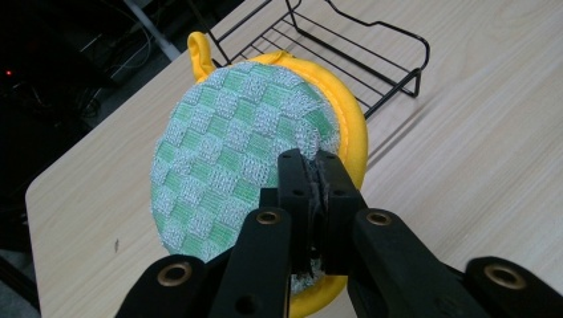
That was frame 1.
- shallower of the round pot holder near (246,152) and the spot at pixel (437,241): round pot holder near (246,152)
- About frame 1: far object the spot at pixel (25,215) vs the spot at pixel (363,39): spot at pixel (25,215)
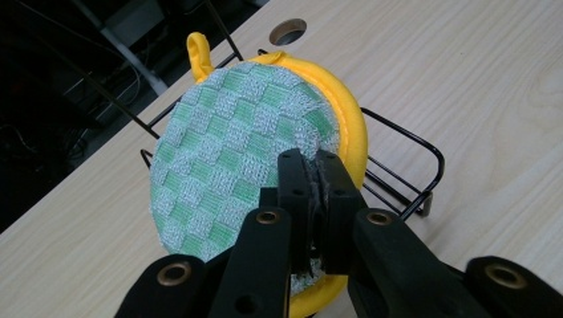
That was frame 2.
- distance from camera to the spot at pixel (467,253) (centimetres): 17.6
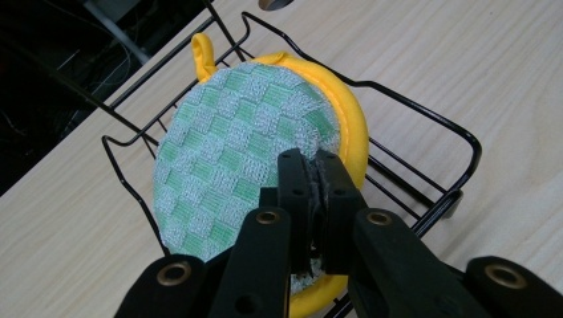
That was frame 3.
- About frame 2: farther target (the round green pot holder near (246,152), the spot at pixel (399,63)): spot at pixel (399,63)
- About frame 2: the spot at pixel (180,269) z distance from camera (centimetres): 6.0
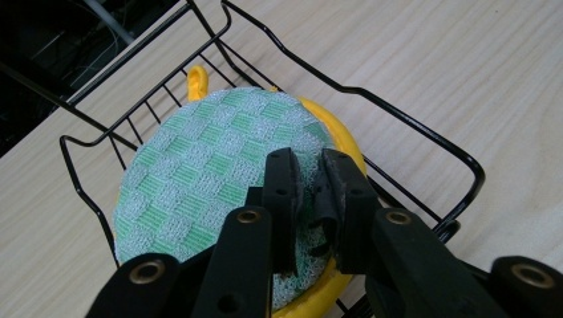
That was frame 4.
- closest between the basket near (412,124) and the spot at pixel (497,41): basket near (412,124)
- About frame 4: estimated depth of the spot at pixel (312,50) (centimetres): 22.4
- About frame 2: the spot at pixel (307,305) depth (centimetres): 10.3
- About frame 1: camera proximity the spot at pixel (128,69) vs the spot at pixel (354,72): spot at pixel (354,72)
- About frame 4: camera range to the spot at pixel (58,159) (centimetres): 27.3
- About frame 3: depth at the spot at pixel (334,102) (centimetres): 13.7
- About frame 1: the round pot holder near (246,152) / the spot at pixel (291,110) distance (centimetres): 2.7
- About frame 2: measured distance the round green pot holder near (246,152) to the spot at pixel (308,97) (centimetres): 3.6
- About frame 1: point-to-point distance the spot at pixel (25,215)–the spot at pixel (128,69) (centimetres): 97.4
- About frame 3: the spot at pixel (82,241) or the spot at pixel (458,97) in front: spot at pixel (458,97)
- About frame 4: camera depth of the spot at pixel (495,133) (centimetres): 15.4
